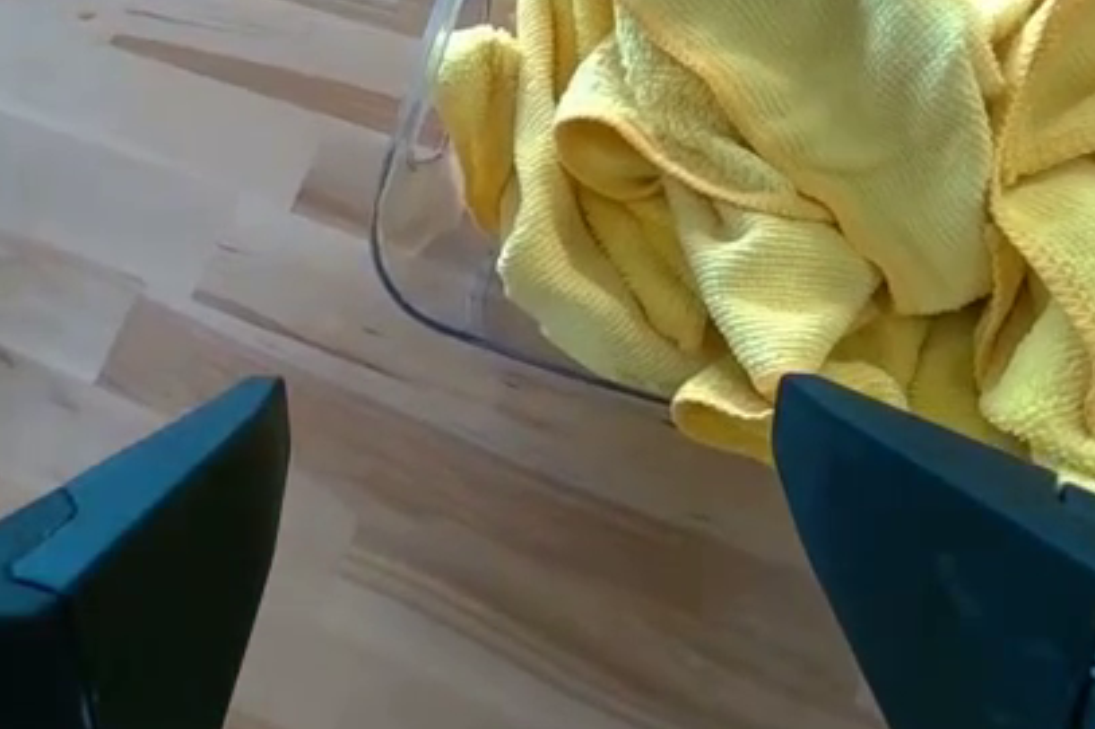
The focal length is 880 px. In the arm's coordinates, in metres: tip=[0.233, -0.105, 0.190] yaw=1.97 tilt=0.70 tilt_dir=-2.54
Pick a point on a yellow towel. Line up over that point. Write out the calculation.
Yellow towel: at (883, 149)
Going straight down, the gripper lands at: (589, 501)
Error right in the picture: about 0.078 m
Error up in the picture: about 0.076 m
Picture right, in the arm's axes = (cos(yaw), sin(yaw)) = (cos(1.97), sin(1.97)) = (-0.389, 0.921)
Picture up, in the arm's axes = (-sin(yaw), cos(yaw)) = (-0.921, -0.389)
Move = error right * picture right + error up * picture up = 0.078 * (-0.389, 0.921) + 0.076 * (-0.921, -0.389) = (-0.100, 0.042) m
Goal = tip + move = (0.233, -0.105) + (-0.100, 0.042) = (0.133, -0.063) m
Distance to move = sqrt((-0.100)^2 + 0.042^2) = 0.108 m
Lined up before moving (within 0.02 m)? 0.108 >= 0.02, so no
